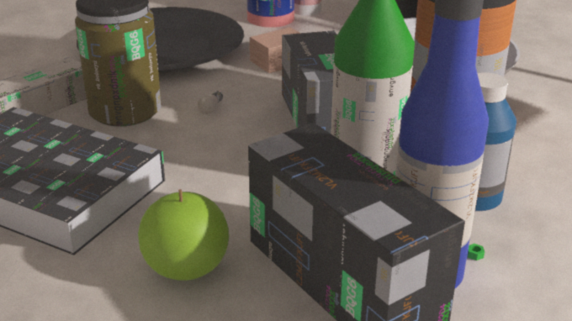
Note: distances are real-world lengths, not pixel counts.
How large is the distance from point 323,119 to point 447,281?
27.0cm

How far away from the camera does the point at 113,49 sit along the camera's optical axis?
0.752m

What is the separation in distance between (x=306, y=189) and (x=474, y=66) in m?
0.140

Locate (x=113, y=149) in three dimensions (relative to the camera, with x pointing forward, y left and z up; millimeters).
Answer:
(699, 159, 10)

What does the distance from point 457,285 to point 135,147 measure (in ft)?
1.024

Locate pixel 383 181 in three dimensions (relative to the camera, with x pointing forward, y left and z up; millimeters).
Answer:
(542, -69, -15)

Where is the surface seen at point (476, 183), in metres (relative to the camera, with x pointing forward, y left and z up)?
(0.544, -0.135, -0.016)

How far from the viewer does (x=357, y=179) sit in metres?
0.545

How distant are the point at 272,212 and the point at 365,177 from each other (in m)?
0.082

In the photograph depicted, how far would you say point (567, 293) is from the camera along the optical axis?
58.4 cm

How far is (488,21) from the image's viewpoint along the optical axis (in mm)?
674

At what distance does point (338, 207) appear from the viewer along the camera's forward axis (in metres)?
0.515

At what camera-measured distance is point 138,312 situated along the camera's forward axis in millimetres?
563

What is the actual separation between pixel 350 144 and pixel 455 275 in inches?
7.20

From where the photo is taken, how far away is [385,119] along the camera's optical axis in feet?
2.149

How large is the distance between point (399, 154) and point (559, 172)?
256mm

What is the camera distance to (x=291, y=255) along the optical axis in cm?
58.3

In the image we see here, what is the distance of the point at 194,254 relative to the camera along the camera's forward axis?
1.834 feet
